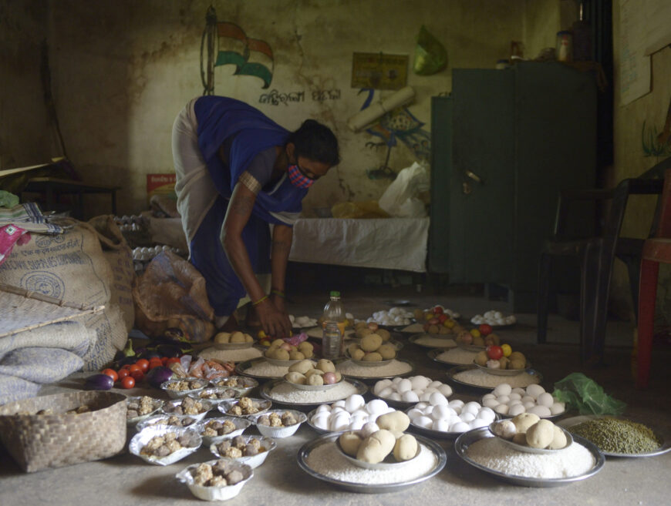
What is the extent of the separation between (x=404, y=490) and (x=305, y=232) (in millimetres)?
3843

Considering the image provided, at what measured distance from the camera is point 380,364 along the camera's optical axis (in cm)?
226

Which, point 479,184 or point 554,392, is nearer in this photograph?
point 554,392

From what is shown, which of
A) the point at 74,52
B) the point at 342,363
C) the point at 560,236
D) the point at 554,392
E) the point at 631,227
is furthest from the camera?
the point at 74,52

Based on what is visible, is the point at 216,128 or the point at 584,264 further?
the point at 216,128

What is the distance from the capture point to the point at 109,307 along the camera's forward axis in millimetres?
2604

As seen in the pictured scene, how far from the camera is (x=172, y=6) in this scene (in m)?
6.50

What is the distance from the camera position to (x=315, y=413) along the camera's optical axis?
1.74 metres

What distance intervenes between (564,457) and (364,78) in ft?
18.3

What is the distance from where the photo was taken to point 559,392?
1.90m

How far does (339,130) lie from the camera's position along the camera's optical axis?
639 cm

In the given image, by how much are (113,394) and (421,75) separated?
5.57 m

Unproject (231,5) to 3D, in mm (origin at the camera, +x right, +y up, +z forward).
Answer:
(-1212, 2893, 6418)

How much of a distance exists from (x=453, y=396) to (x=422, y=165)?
4.21 metres

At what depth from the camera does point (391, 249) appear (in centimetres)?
497

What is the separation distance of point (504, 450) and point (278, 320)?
5.16 ft

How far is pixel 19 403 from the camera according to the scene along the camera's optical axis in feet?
5.08

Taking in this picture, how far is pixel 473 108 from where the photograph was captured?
4211 mm

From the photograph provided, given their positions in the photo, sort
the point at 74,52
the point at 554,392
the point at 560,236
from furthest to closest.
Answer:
the point at 74,52 > the point at 560,236 > the point at 554,392

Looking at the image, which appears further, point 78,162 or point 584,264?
point 78,162

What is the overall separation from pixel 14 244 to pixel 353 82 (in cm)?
475

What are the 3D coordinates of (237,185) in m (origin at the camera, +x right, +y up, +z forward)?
(-0.52, 0.36, 2.93)

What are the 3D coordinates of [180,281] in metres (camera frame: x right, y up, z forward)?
(-0.89, -0.16, 3.14)
